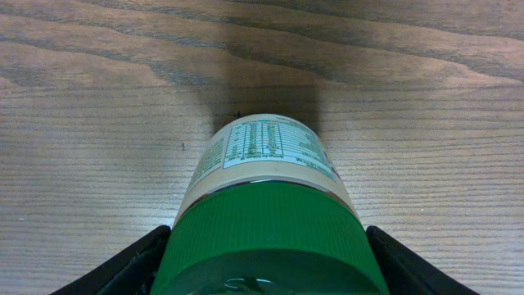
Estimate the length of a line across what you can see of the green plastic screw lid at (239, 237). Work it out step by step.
Physical span: about 5.9 cm
Edge pixels: (169, 238), (366, 237)
Span in pixels = sqrt((366 - 169)^2 + (238 - 237)^2) = 197 px
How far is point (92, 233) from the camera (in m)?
0.17
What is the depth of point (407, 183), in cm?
16.4
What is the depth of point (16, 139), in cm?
15.8
